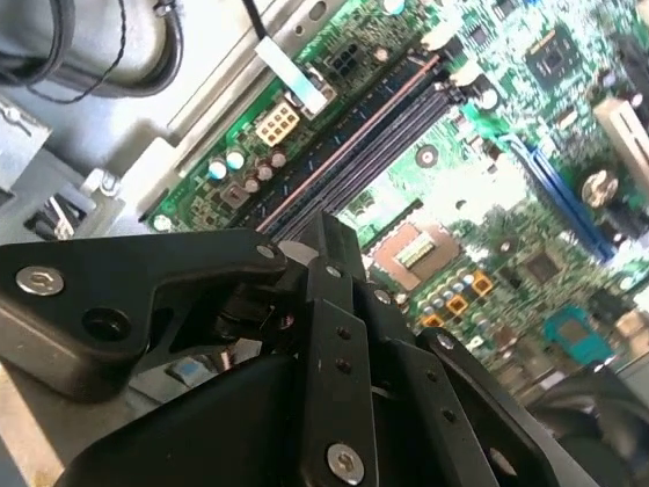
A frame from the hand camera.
(1) Estimate how far from the lens the surface at <216, 264> is. Answer in centimeters.
Solution: 9.8 cm
(2) For the surface at <84, 350> and the surface at <612, 213>, which is farther from the camera?
Solution: the surface at <612, 213>
(3) Compare the depth of the surface at <396, 266> and the surface at <389, 397>; which is closer to the camera?
Solution: the surface at <389, 397>
(4) Looking at this photo, what's the depth of the surface at <179, 125>? Answer in centimeters.
Solution: 22.5 cm
(5) Looking at this photo, what's the depth of the surface at <609, 23>? Answer in centimeters.
Solution: 21.3 cm
(6) I need the actual distance from the surface at <179, 125> to the surface at <609, 23>, not the on-screen one. Answer in centimeters.
Solution: 20.7 cm
